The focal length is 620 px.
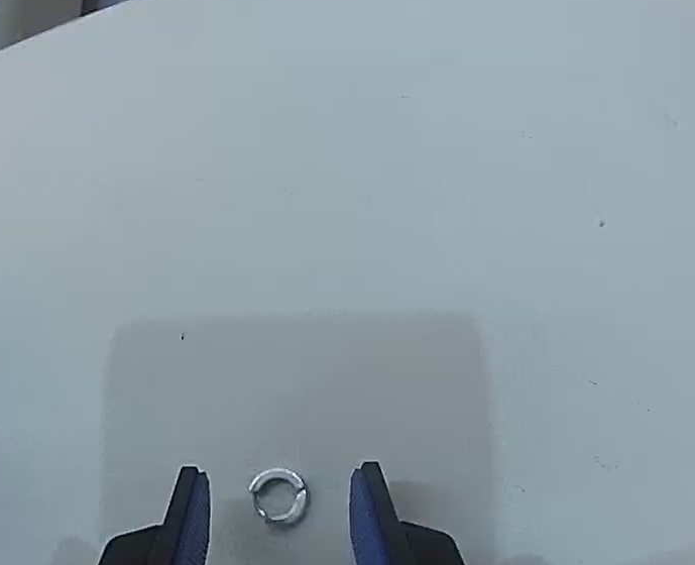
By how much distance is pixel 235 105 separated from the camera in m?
0.17

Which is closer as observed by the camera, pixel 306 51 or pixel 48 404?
pixel 48 404

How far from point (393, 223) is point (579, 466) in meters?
0.07

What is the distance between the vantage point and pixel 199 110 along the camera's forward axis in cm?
17.6

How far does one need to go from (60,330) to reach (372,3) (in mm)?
135

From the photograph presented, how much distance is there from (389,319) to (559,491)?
56mm

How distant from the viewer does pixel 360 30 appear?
0.584 ft

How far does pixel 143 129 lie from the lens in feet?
0.58

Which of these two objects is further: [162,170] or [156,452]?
[162,170]

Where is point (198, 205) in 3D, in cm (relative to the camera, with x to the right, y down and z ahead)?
(-4.0, -2.1, 16.4)

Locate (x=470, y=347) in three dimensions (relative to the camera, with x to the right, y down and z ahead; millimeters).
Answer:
(28, 15, 140)

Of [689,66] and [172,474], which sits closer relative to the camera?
[172,474]

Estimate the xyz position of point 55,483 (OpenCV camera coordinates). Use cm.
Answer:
(-7.4, 5.1, 14.0)

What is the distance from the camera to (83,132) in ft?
0.59

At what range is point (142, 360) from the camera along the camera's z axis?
150 mm

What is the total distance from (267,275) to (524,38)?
10.3cm

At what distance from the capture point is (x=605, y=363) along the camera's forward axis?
134mm

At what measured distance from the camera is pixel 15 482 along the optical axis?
0.14 metres

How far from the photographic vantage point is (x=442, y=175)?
0.16 m

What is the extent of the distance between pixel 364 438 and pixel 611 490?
0.06m

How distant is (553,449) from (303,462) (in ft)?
0.18
